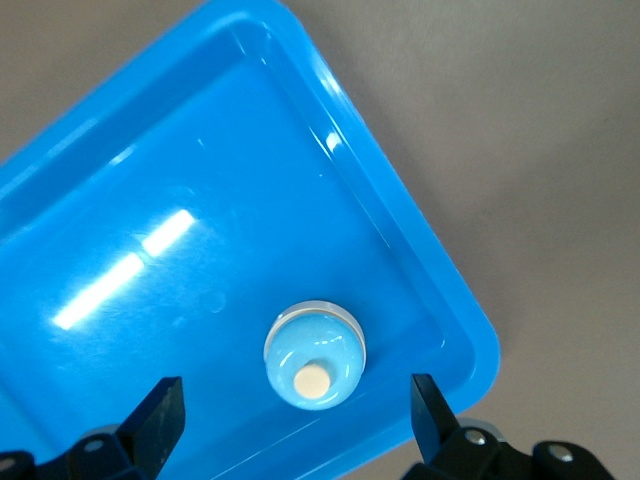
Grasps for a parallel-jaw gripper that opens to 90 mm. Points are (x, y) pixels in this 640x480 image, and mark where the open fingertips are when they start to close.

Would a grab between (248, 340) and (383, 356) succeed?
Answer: Yes

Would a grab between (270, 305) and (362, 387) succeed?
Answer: Yes

